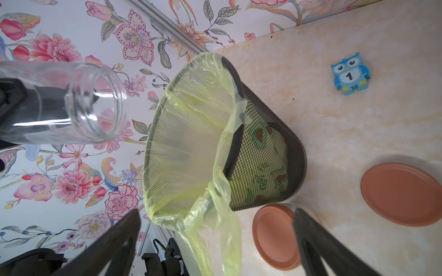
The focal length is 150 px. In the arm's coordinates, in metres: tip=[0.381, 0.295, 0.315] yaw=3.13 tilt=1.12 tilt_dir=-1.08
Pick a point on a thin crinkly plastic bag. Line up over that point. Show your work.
Thin crinkly plastic bag: at (222, 222)
Going straight down, the gripper lands at: (330, 215)
Error right in the picture ≈ -0.026 m
Error up in the picture ≈ -0.003 m
Picture right, in the arm's axes = (cos(yaw), sin(yaw)) = (cos(3.13), sin(3.13)) = (-1.000, 0.012)
Picture up, in the arm's axes = (-sin(yaw), cos(yaw)) = (-0.012, -1.000)
Move = error right × picture right + error up × picture up = -0.026 × (-1.000, 0.012) + (-0.003) × (-0.012, -1.000) = (0.026, 0.003) m
Goal = tip + move = (0.381, 0.295) + (0.026, 0.003) = (0.407, 0.298) m
Distance to move = √(0.026² + 0.003²) = 0.026 m
Lined up already (within 0.02 m)? 0.026 ≥ 0.02, so no
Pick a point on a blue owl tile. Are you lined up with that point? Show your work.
Blue owl tile: at (351, 73)
Going straight down, the gripper lands at: (330, 215)
Error right in the picture ≈ 0.101 m
Error up in the picture ≈ 0.233 m
Picture right, in the arm's axes = (cos(yaw), sin(yaw)) = (cos(3.13), sin(3.13)) = (-1.000, 0.012)
Picture up, in the arm's axes = (-sin(yaw), cos(yaw)) = (-0.012, -1.000)
Move = error right × picture right + error up × picture up = 0.101 × (-1.000, 0.012) + 0.233 × (-0.012, -1.000) = (-0.104, -0.232) m
Goal = tip + move = (0.381, 0.295) + (-0.104, -0.232) = (0.277, 0.063) m
Distance to move = √((-0.104)² + (-0.232)²) = 0.254 m
Lined up (within 0.02 m)? 0.254 ≥ 0.02, so no
